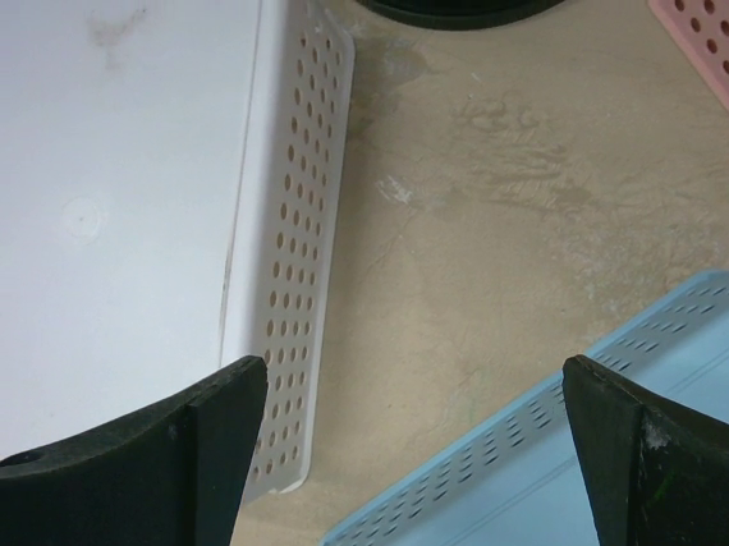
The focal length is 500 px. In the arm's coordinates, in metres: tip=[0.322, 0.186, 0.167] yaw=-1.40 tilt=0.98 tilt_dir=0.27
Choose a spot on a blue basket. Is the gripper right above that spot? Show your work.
Blue basket: at (487, 530)
Spot straight below the gripper: (456, 360)
Gap right in the picture ~ 0.019 m
Gap up in the picture ~ -0.070 m
Picture right, in the arm's axes = (cos(yaw), sin(yaw)) = (cos(-1.40), sin(-1.40)) = (0.170, -0.985)
Picture up, in the arm's axes = (-sin(yaw), cos(yaw)) = (0.985, 0.170)
Move = gap right * picture right + gap up * picture up = 0.019 * (0.170, -0.985) + (-0.070) * (0.985, 0.170) = (-0.066, -0.031) m
Target = tip + move = (0.322, 0.186) + (-0.066, -0.031) = (0.256, 0.155) m
Distance to move = sqrt((-0.066)**2 + (-0.031)**2) = 0.073 m
Lined up (within 0.02 m)? 0.073 >= 0.02, so no
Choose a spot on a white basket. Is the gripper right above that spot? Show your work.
White basket: at (172, 131)
Spot straight below the gripper: (456, 360)
Gap right in the picture ~ -0.127 m
Gap up in the picture ~ 0.111 m
Picture right, in the arm's axes = (cos(yaw), sin(yaw)) = (cos(-1.40), sin(-1.40)) = (0.170, -0.985)
Picture up, in the arm's axes = (-sin(yaw), cos(yaw)) = (0.985, 0.170)
Move = gap right * picture right + gap up * picture up = -0.127 * (0.170, -0.985) + 0.111 * (0.985, 0.170) = (0.088, 0.144) m
Target = tip + move = (0.322, 0.186) + (0.088, 0.144) = (0.410, 0.330) m
Distance to move = sqrt(0.088**2 + 0.144**2) = 0.169 m
Lined up (within 0.02 m)? 0.169 >= 0.02, so no
